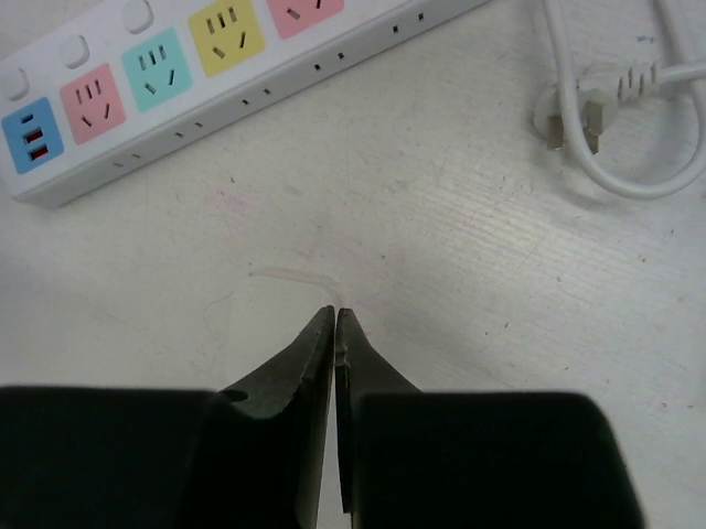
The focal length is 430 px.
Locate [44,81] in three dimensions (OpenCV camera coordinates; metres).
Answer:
(-0.169, -0.104, 0.234)

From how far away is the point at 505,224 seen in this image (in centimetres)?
21.4

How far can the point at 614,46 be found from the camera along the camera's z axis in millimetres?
202

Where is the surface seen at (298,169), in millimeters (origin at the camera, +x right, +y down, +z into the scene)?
(-30, -56, 237)

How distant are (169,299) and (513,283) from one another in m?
0.194

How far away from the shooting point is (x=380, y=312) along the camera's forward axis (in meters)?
0.229

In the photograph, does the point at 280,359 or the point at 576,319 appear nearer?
the point at 280,359

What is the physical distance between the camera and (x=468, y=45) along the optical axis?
0.216 metres

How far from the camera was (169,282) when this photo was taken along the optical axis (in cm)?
25.6

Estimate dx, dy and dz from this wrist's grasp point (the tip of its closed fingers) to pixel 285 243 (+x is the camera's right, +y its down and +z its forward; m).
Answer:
(-0.031, -0.032, 0.090)

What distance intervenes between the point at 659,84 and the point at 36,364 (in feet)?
1.240

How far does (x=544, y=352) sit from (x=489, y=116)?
0.120 m

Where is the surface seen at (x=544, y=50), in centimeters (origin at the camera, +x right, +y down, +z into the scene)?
(9.3, -10.8, 20.8)

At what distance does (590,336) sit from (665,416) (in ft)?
0.161

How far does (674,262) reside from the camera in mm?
198

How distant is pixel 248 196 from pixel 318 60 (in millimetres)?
82

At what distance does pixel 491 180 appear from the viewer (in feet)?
0.706

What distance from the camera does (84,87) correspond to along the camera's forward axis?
22.9 cm

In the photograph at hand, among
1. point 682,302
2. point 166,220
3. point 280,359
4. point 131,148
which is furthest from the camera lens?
point 166,220

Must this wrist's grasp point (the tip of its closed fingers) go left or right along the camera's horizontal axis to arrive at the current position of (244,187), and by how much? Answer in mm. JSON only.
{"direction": "left", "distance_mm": 55}

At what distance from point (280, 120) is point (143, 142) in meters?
0.073

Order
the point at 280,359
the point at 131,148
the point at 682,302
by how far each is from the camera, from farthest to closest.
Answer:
the point at 131,148 → the point at 682,302 → the point at 280,359

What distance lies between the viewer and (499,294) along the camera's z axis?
216mm

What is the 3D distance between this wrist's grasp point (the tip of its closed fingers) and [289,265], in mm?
96

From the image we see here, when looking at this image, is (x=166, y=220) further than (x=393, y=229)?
Yes

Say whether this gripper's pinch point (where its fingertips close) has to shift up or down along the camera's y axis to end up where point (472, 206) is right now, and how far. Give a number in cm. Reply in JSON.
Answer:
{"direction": "up", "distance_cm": 4.9}
